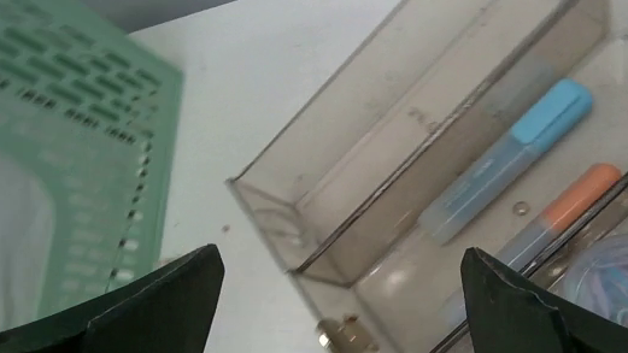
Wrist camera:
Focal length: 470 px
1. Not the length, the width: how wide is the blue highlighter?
About 2.2 cm, judging by the image.
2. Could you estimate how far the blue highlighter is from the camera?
25.5 cm or so.
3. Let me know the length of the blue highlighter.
Around 11.7 cm, longest side.
